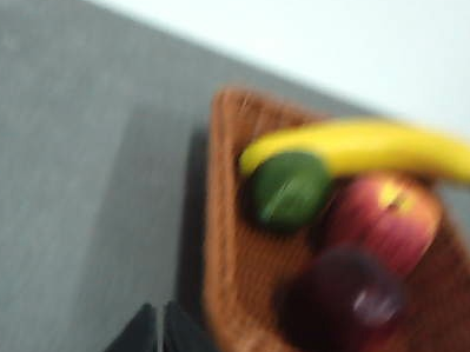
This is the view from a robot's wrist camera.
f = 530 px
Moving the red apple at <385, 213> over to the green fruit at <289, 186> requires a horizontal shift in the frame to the left.
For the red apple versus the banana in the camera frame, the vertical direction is down.
